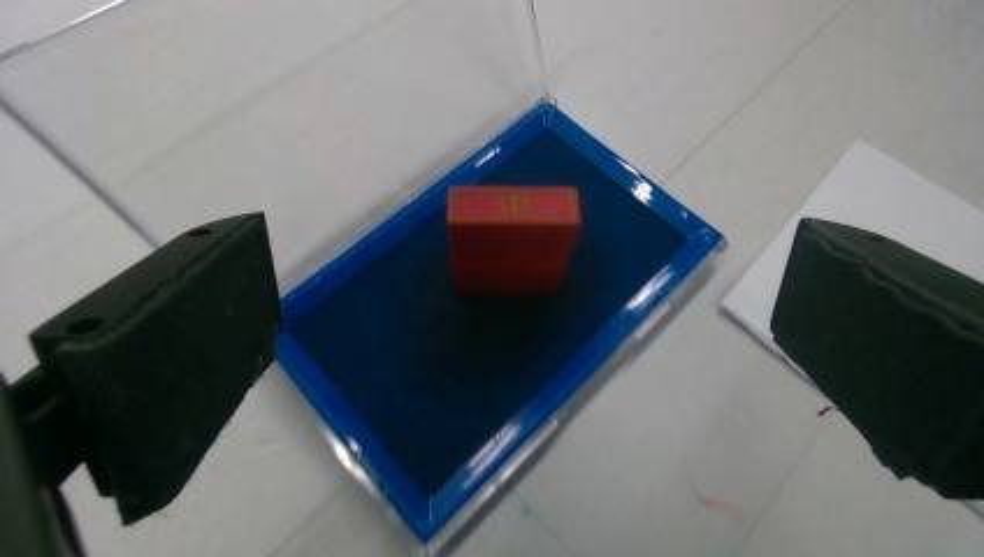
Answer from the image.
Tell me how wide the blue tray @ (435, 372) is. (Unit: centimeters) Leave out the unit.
8.0

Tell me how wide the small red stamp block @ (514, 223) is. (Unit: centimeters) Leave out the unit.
3.1

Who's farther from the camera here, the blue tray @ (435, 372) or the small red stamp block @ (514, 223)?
blue tray

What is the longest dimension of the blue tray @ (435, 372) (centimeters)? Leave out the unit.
13.0

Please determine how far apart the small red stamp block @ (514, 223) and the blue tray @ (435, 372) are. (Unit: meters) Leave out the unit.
0.053

